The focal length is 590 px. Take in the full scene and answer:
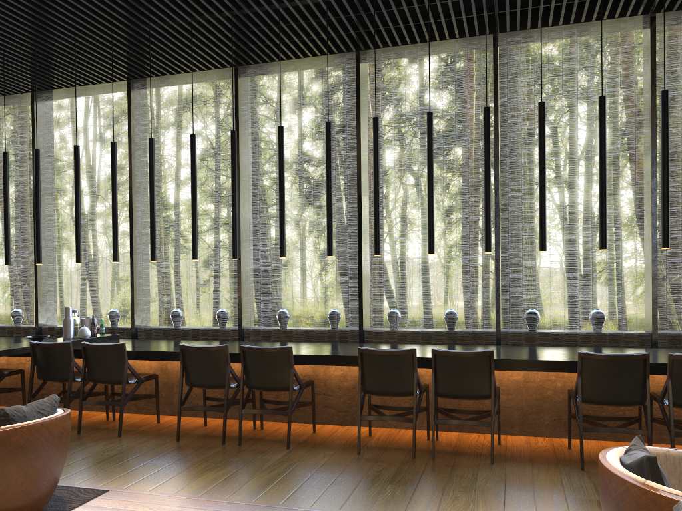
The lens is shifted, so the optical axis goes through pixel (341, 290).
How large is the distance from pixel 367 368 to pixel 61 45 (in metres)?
4.90

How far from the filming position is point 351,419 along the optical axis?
5.46m

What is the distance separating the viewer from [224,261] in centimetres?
720

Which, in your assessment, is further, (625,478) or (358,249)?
(358,249)

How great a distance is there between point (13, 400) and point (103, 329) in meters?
1.23

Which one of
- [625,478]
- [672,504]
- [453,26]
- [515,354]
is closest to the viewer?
[672,504]

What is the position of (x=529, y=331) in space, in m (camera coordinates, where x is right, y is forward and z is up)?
(1.98, 6.22, -0.43)

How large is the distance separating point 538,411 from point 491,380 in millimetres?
926

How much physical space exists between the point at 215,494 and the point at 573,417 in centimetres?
274

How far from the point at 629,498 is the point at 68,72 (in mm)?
7478

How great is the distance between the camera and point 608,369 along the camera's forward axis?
13.5ft

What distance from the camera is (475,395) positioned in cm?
443

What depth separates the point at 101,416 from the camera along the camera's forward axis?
600 cm

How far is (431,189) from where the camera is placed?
524 centimetres

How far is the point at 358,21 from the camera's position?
589 centimetres

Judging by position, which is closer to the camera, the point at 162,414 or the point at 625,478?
the point at 625,478

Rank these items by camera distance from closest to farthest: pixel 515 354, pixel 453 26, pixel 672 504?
pixel 672 504
pixel 515 354
pixel 453 26

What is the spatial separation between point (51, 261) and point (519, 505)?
708cm

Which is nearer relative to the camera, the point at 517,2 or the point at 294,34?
the point at 517,2

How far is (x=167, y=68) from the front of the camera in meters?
7.05

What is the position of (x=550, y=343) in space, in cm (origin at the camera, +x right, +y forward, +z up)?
(219, 616, -56)

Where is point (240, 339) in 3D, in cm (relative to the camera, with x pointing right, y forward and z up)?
(-120, 709, -58)

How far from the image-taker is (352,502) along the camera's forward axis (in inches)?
141
